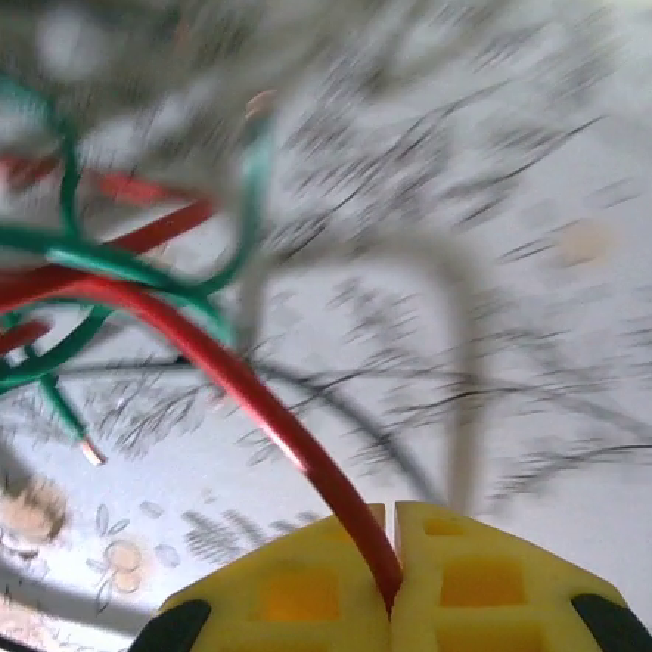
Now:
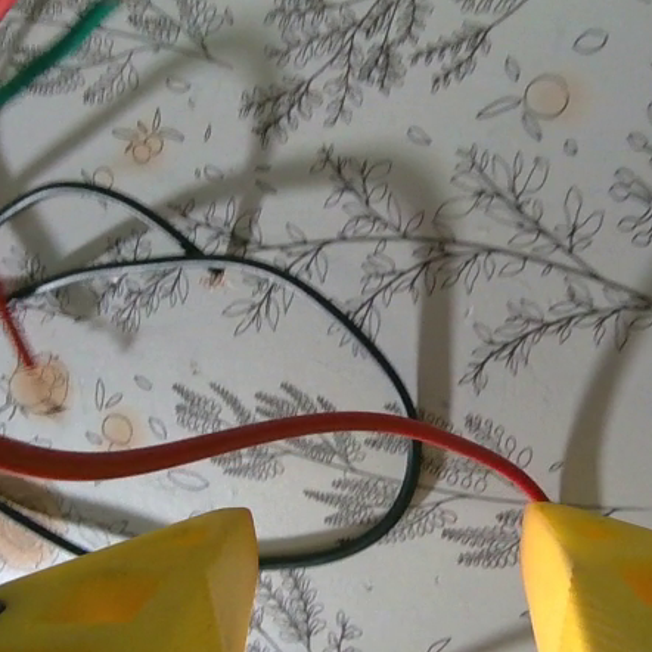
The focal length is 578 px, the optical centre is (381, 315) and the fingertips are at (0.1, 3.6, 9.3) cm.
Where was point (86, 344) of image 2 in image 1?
[86, 469]
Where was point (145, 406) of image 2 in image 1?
[154, 533]
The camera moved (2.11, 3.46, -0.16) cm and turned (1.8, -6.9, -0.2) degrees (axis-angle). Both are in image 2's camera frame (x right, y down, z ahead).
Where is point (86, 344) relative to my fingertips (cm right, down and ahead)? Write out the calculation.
In image 1: (86, 469)
Lens distortion: small
Corrected for the turn = (86, 469) rotated by (-1.8, 6.9, 0.2) degrees = (166, 479)
Parallax in y = 479 − 344 = 135 px
Pixels from centre = 479 − 315 = 164 px
Depth = (focal length × move down − pixels from centre × move ahead) ÷ parallax = (578 × 3.46 − 164 × (-0.16)) ÷ 135 = (1999.88 − (-26.24)) ÷ 135 = 2026.12 ÷ 135 = 15.0 cm
Right of the camera = (x − centre x) × depth ÷ focal length = (86 − 381) × 15.0 ÷ 578 = -7.7 cm
Down from the camera = (y − centre y) × depth ÷ focal length = (344 − 315) × 15.0 ÷ 578 = 0.8 cm
From the fingertips = (right, down, depth) − fingertips = (-7.7, 0.8, 15.0) − (0.1, 3.6, 9.3) = (-7.8, -2.8, 5.7) cm
Between the fingers? no
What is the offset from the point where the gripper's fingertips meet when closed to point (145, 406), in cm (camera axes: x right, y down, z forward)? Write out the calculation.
In image 1: (154, 533)
Lens distortion: small
Corrected for the turn = (154, 533) rotated by (-1.8, 6.9, 0.2) degrees = (228, 544)
Parallax in y = 544 − 406 = 138 px
Pixels from centre = 544 − 315 = 229 px
Depth = (focal length × move down − pixels from centre × move ahead) ÷ parallax = (578 × 3.46 − 229 × (-0.16)) ÷ 138 = (1999.88 − (-36.64)) ÷ 138 = 2036.52 ÷ 138 = 14.8 cm
Right of the camera = (x − centre x) × depth ÷ focal length = (145 − 381) × 14.8 ÷ 578 = -6.0 cm
Down from the camera = (y − centre y) × depth ÷ focal length = (406 − 315) × 14.8 ÷ 578 = 2.3 cm
From the fingertips = (right, down, depth) − fingertips = (-6.0, 2.3, 14.8) − (0.1, 3.6, 9.3) = (-6.1, -1.3, 5.5) cm
Between the fingers? no
